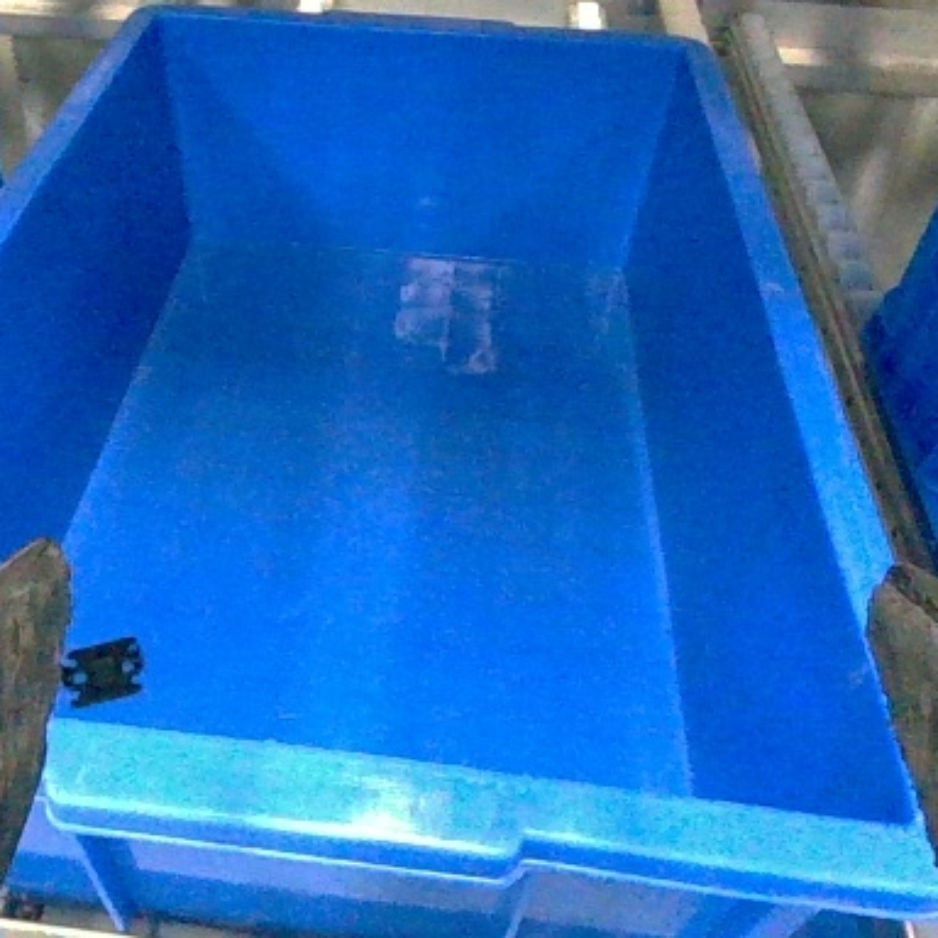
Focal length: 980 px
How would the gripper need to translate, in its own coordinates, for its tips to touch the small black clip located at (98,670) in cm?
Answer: Travel 13.3 cm to the left, 27.3 cm down and 23.8 cm forward.
